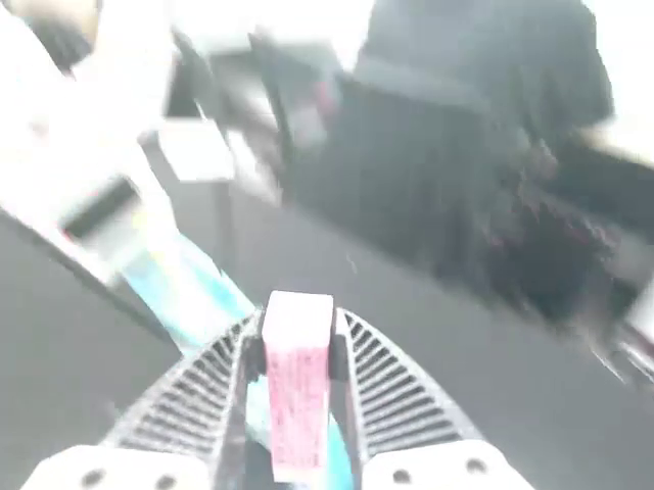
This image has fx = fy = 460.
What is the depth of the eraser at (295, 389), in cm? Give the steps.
Physical size ≈ 1.7 cm
Edge pixels: (269, 389), (329, 391)
Size in the image = sqrt((329 - 269)^2 + (391 - 389)^2) = 60 px
Depth = focal length * physical size / size in the image = 460 * 1.7 / 60 = 13.0 cm
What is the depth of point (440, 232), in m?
0.841
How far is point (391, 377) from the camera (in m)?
0.098
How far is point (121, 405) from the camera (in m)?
0.385
